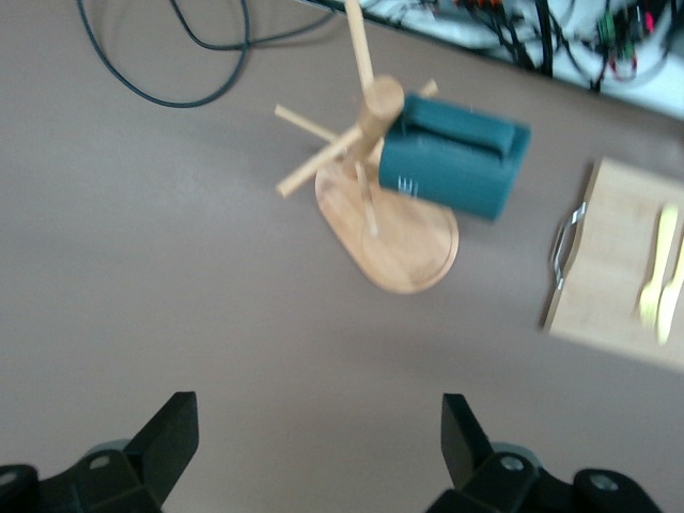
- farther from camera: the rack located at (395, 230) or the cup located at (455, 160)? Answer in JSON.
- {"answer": "rack"}
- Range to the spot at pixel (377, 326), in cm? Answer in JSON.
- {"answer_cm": 55.3}
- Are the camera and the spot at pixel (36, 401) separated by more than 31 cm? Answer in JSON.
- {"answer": true}
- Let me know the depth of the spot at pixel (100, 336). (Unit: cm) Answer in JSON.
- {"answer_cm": 52.8}
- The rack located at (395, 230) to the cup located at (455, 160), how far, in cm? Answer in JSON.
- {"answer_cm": 25.4}
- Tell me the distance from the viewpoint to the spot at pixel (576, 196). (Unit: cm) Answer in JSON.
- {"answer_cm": 56.0}
